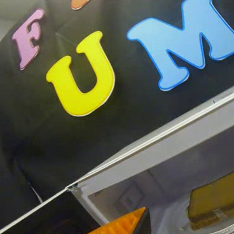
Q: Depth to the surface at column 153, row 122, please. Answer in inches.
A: 26.4 inches
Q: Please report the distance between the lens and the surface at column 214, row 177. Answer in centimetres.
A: 43.4 centimetres
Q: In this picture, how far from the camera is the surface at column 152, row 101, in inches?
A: 26.2 inches
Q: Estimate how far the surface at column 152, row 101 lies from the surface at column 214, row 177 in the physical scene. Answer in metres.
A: 0.341 metres
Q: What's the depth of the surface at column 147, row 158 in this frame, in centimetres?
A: 22.5 centimetres
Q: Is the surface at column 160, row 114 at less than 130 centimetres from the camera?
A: Yes
